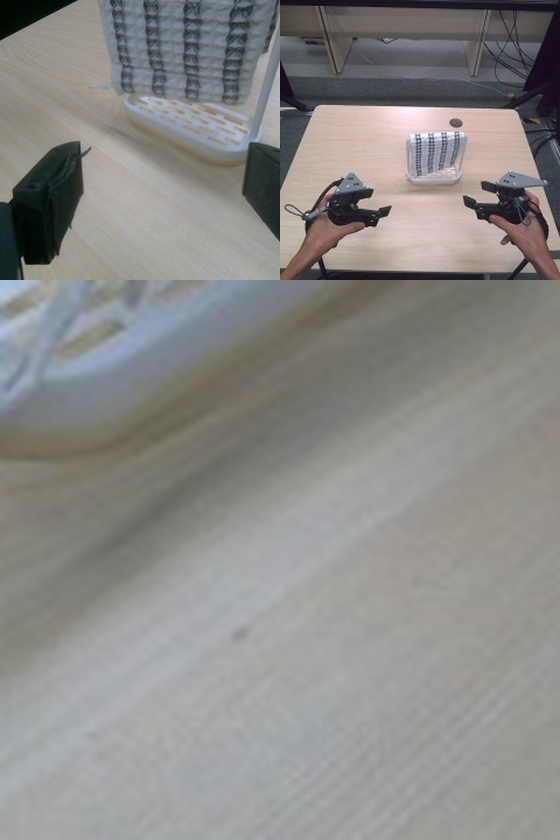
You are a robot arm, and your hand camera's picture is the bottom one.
Let me know the depth of the point at (528, 378). Answer: 0.308 meters
Checking: how far is the point at (342, 582) from the point at (523, 831)? Answer: 0.064 meters
What's the distance from my viewpoint to the point at (523, 831)? Answer: 0.231 meters
Report the depth value at the point at (506, 548). Answer: 0.273 meters
Tell me the distance between the camera and the point at (144, 724). Answer: 0.230 meters
How far back from the lens is the point at (342, 582)? Answer: 0.259 meters
